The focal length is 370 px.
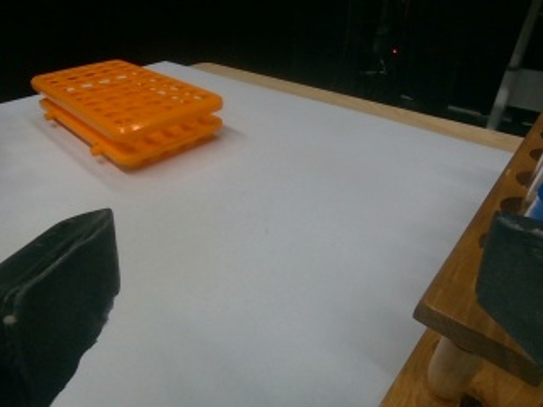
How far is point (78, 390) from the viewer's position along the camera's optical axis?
17.8cm

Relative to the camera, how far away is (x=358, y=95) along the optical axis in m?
1.805

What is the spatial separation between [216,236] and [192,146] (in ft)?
0.512

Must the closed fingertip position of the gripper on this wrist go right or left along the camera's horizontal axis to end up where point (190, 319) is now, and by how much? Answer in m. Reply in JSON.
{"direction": "left", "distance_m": 0.052}

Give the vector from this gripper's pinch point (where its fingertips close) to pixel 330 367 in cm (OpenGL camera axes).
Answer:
(2.5, -7.7, -7.7)

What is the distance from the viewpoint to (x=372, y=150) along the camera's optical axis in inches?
15.15

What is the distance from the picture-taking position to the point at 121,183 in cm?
33.5

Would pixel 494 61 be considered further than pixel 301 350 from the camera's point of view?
Yes

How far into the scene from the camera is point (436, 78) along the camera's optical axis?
169.1 cm

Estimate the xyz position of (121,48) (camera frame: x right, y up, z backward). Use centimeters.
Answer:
(-34.8, 36.0, -83.8)

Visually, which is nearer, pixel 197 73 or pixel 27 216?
pixel 27 216

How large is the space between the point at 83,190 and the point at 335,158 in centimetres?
23.9

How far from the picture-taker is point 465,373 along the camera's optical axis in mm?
135

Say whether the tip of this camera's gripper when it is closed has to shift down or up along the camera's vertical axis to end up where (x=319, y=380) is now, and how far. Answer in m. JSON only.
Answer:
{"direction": "down", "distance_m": 0.082}

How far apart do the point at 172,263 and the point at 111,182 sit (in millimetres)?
133

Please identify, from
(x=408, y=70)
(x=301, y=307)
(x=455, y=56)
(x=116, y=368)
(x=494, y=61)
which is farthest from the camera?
(x=408, y=70)

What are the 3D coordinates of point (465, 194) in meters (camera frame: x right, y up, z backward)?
(0.165, 0.008, -0.317)

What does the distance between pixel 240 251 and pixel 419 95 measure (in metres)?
1.884

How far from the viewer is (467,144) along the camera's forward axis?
394 mm

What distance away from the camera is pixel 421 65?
6.099ft

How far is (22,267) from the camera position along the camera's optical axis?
60 millimetres

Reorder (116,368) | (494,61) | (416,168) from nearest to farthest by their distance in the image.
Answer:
(116,368)
(416,168)
(494,61)

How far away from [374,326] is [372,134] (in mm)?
258

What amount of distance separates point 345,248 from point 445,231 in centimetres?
7.9

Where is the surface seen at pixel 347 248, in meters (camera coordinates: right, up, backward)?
(0.053, -0.032, -0.263)

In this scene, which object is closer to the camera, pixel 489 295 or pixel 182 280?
pixel 489 295

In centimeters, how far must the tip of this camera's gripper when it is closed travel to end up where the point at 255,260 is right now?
14.5
